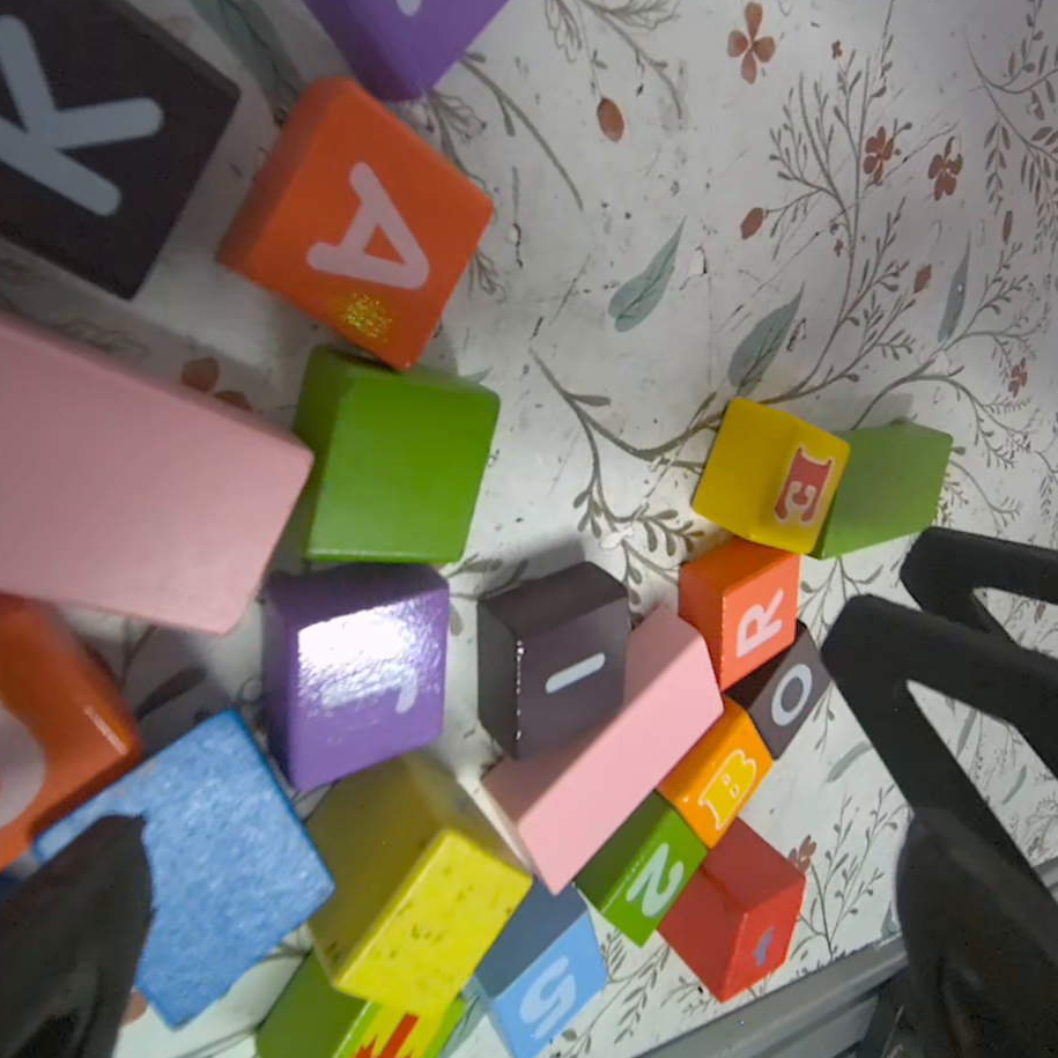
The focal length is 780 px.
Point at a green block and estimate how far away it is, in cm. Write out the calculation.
Position in the image: (399, 433)
Endpoints: (369, 560), (404, 373)
Apparent size = sqrt((404 - 369)^2 + (560 - 373)^2) = 190 px
Physical size ≈ 2.9 cm
Distance from the camera = focal length * physical size / apparent size = 780 * 2.9 / 190 = 11.9 cm
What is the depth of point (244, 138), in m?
0.113
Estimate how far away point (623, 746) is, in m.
0.178
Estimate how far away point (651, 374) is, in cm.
17.4
